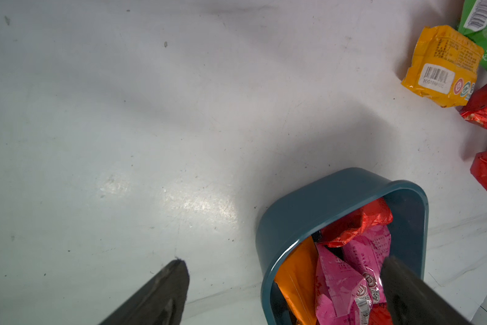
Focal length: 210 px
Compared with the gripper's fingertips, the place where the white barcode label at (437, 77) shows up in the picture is higher.
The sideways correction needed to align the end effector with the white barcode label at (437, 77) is 15.2 cm to the right.
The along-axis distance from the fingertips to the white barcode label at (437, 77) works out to 13.6 cm.
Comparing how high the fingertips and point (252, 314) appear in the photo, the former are higher.
